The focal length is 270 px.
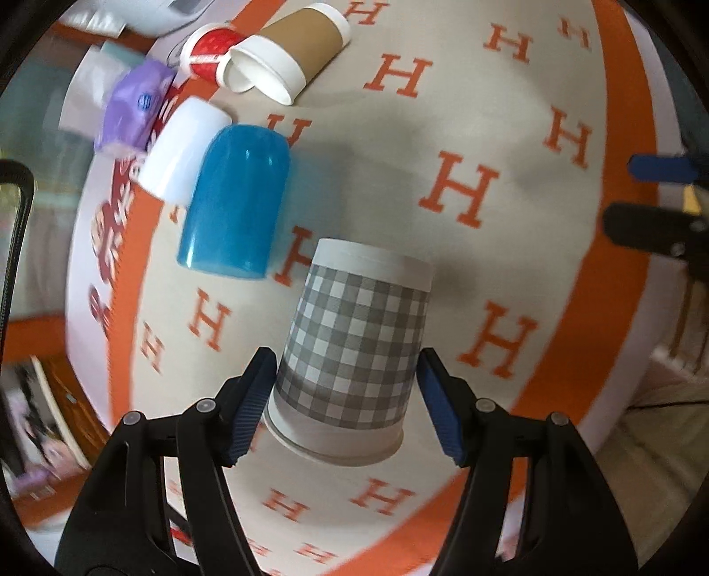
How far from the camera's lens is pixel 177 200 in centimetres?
20.2

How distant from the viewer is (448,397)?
0.08 meters

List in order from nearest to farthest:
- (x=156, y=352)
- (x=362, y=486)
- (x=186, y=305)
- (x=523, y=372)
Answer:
(x=523, y=372) → (x=362, y=486) → (x=186, y=305) → (x=156, y=352)

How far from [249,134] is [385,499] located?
12.81 inches

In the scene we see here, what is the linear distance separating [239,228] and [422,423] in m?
0.19

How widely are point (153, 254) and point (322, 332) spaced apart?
270mm

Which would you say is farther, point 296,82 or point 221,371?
point 221,371

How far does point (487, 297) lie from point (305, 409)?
14.0 centimetres

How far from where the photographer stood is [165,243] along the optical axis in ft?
0.82

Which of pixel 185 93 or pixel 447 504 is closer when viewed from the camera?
pixel 447 504

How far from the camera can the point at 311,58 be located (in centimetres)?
16.2

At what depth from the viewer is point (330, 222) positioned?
19.9 cm

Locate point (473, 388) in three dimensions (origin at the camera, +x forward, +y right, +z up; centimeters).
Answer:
(17.4, 9.2, -8.0)

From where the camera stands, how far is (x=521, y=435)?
0.06m

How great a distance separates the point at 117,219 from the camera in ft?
0.95

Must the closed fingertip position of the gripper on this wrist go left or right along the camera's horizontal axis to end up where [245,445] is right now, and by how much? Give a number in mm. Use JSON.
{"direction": "left", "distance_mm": 34}

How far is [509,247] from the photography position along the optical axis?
0.17 metres

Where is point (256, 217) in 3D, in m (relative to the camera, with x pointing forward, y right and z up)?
(0.173, -0.062, 0.041)

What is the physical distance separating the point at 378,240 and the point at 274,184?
3.28 inches

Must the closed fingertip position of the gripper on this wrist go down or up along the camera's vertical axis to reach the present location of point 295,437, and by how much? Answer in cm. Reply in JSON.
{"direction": "down", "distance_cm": 3.0}

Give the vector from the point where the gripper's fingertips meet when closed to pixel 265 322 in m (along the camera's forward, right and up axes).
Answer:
(0.085, -0.067, -0.001)

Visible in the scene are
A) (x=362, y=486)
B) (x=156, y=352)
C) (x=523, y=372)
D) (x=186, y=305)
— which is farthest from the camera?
(x=156, y=352)

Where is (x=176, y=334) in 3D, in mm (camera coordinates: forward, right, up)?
(248, -185, -60)

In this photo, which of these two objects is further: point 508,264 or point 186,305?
point 186,305

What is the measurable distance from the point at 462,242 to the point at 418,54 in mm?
174

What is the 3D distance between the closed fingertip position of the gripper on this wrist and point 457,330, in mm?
89

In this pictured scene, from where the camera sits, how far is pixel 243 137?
159 millimetres
